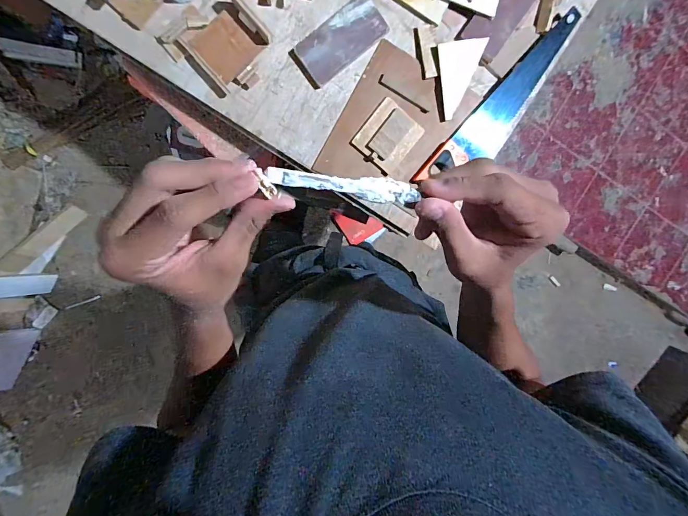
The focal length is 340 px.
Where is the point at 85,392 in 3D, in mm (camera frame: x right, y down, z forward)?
(-1276, 663, 1700)

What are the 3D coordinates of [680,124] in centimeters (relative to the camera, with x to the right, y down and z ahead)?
(146.0, -57.9, 149.1)

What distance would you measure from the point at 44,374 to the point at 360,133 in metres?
1.85

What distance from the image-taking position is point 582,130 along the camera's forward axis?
1475mm

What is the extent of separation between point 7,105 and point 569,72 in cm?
225.5

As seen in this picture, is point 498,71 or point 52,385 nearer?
point 498,71

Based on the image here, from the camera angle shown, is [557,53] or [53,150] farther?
[53,150]

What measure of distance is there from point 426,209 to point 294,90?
654mm

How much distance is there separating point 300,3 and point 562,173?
1287 mm

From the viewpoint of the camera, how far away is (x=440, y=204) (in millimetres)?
212

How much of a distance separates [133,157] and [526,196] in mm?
1610

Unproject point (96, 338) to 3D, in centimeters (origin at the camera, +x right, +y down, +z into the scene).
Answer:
(-121.9, 39.4, 169.3)

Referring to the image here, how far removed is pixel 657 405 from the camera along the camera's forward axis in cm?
172.0

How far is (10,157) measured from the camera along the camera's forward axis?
52.76 inches

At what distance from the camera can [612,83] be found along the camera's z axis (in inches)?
57.26

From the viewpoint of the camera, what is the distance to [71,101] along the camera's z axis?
1354 millimetres

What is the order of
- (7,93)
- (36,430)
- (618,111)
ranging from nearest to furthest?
(7,93) < (618,111) < (36,430)

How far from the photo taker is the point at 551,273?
5.427 ft

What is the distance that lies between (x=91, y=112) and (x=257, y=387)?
1.60 meters

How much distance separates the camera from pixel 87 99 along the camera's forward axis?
136.4 cm

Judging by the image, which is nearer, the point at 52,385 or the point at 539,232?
the point at 539,232

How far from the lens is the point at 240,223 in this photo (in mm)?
217

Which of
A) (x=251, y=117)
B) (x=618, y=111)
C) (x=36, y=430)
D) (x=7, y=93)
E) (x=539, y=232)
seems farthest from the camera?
(x=36, y=430)
